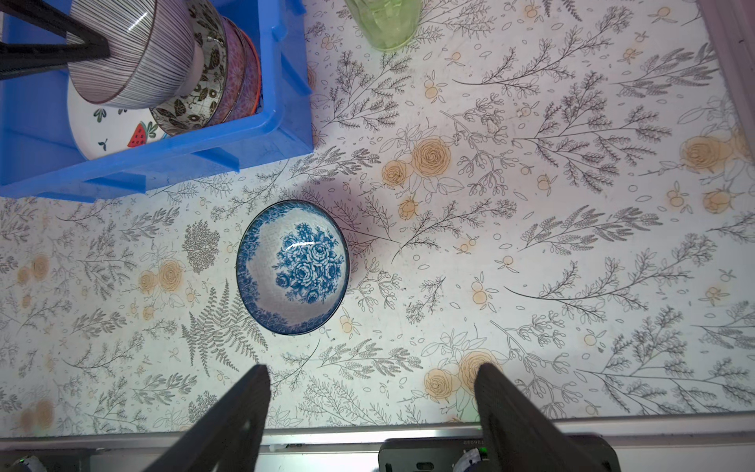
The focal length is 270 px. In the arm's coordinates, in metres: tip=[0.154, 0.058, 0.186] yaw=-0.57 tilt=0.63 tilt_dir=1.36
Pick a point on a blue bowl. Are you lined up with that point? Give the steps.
Blue bowl: at (292, 268)
Going straight down, the gripper lands at: (414, 304)
Gap right in the image ≈ -0.133 m
Gap up in the image ≈ 0.033 m
Image right, in the arm's axes = (cos(yaw), sin(yaw)) = (cos(-0.57), sin(-0.57)) = (0.842, -0.540)
Image up, in the arm's axes = (-sin(yaw), cos(yaw)) = (0.540, 0.842)
Move = gap right · image right + gap up · image up = -0.133 · (0.842, -0.540) + 0.033 · (0.540, 0.842) = (-0.094, 0.100) m
New position = tip + move = (0.154, 0.058) + (-0.094, 0.100) = (0.060, 0.158) m
Length of the move = √((-0.094)² + 0.100²) = 0.137 m
Lined up (within 0.02 m)? 0.137 ≥ 0.02, so no
